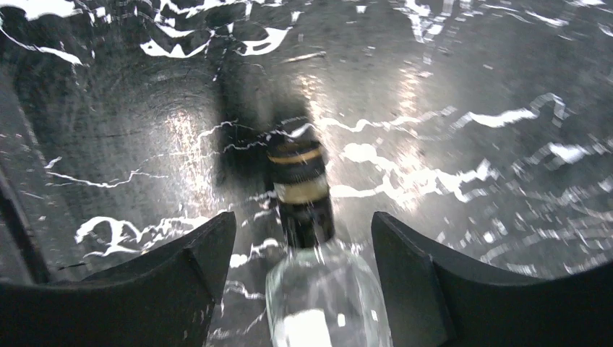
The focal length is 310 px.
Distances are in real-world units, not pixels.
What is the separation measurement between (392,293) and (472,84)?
156mm

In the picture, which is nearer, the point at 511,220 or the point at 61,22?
the point at 61,22

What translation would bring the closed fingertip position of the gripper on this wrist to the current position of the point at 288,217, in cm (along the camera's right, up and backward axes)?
(-0.8, -0.3, -1.5)

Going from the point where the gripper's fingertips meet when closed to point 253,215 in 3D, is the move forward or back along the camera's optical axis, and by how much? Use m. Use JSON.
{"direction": "forward", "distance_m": 0.057}

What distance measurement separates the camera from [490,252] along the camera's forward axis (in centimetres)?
24.9

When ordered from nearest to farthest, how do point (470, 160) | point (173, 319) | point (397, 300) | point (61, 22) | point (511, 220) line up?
point (173, 319) < point (397, 300) < point (61, 22) < point (470, 160) < point (511, 220)

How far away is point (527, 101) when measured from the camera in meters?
0.214

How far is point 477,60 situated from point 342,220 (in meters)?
0.136

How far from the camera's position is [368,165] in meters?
0.209

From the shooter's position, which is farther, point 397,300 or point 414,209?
point 414,209

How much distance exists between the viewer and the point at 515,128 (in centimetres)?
21.8

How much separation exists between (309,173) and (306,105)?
55mm

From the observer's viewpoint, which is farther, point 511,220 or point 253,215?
point 511,220

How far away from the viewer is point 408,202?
222 mm

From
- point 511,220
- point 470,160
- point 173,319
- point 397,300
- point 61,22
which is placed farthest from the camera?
point 511,220

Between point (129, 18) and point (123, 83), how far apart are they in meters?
0.034

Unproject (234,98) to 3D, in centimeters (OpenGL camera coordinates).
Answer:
(-4.2, 4.6, -18.3)

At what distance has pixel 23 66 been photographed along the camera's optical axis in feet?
0.530

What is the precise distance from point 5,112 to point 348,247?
0.717 feet

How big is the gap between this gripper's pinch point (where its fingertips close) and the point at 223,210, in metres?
0.074

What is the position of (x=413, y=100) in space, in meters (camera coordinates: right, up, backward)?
(0.068, 0.049, -0.201)

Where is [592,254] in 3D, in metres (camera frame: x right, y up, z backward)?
(0.246, -0.067, -0.268)

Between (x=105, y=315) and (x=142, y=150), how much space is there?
148 millimetres

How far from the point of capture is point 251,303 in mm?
226

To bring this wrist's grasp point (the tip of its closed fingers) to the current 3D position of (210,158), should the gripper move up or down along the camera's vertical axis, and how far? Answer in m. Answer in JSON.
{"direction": "up", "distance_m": 0.030}

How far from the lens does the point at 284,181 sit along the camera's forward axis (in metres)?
0.156

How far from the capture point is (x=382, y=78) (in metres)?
0.193
